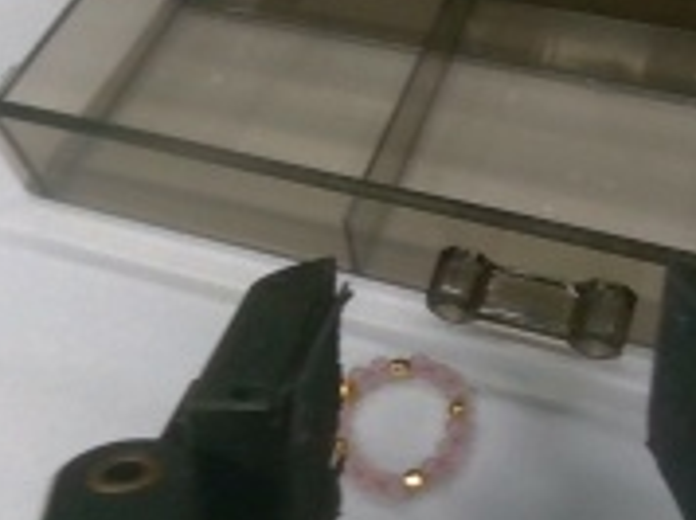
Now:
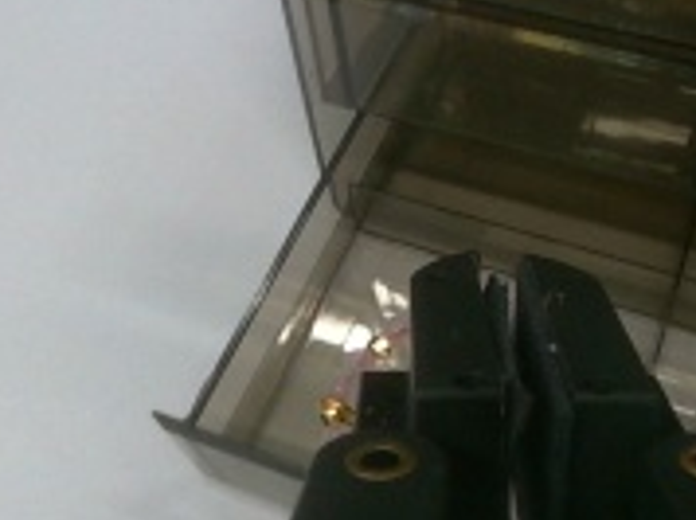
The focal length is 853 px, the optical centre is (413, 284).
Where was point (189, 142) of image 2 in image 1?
out of view
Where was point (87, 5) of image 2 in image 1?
out of view
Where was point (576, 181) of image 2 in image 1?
out of view
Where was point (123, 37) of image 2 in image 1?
out of view
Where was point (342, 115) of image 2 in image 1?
out of view
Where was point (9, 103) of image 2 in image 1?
out of view
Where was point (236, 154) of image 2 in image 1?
out of view
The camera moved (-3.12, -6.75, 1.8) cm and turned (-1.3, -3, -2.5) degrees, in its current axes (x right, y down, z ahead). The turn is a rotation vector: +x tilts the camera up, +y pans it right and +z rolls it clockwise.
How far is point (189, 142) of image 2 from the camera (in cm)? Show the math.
Same point in image 1: out of view, so can't triangulate
Depth ≈ 22.6 cm
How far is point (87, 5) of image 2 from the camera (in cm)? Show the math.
Same point in image 1: out of view, so can't triangulate
Depth ≈ 26.0 cm
